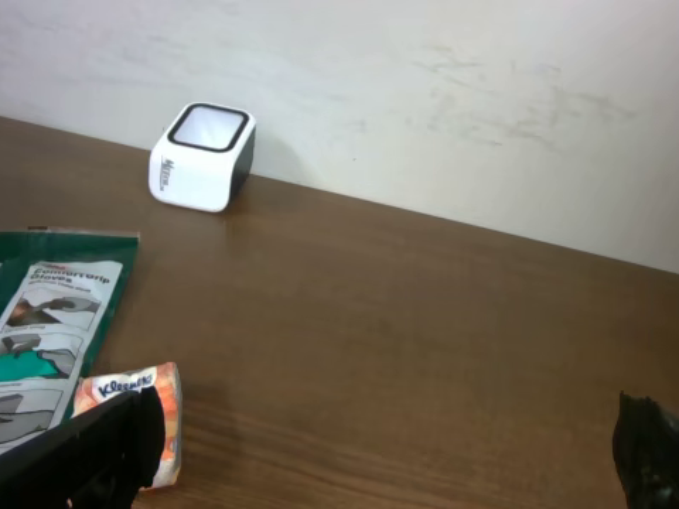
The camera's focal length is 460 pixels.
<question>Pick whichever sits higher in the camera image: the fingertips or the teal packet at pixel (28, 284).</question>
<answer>The teal packet at pixel (28, 284).</answer>
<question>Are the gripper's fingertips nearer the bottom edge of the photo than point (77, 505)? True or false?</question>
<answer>False.</answer>
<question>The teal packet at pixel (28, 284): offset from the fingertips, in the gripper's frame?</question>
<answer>25.8 centimetres to the left; 8.9 centimetres down; 22.1 centimetres forward.</answer>
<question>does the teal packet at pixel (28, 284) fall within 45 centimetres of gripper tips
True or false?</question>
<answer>True.</answer>
